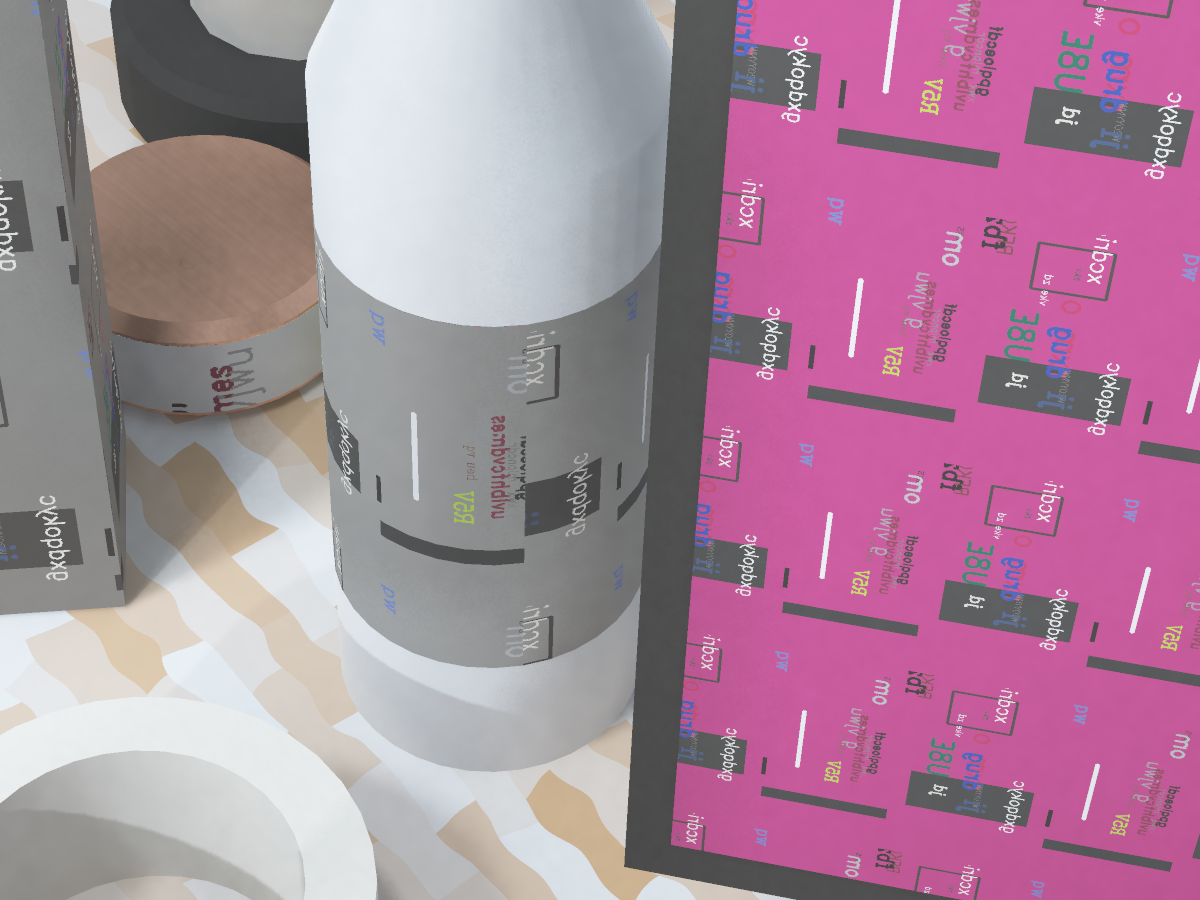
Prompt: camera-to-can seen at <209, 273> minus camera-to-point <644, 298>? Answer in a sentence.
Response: How much farther the can seen at <209, 273> is than point <644, 298> from the camera: 157 mm.

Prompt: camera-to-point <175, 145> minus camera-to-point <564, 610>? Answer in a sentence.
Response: How much farther point <175, 145> is than point <564, 610> from the camera: 142 mm.

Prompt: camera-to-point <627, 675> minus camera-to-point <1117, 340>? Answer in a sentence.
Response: How much farther point <627, 675> is than point <1117, 340> from the camera: 260 mm.

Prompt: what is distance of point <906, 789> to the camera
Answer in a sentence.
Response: The depth of point <906, 789> is 513 mm.

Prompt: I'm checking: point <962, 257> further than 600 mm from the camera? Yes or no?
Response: no

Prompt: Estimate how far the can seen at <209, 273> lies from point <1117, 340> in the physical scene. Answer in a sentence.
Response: The vector from point <1117, 340> to the can seen at <209, 273> has a length of 372 mm.

